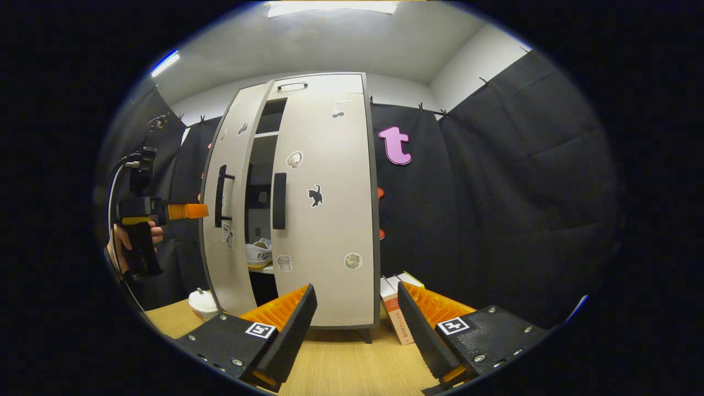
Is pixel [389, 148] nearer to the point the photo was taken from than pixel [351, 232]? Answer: no
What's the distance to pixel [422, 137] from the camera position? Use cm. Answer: 104.7 cm
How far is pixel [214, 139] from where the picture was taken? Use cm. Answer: 44.5 cm
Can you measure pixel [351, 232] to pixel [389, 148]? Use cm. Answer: 78.5 cm
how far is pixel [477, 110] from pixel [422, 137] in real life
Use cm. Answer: 46.6 cm
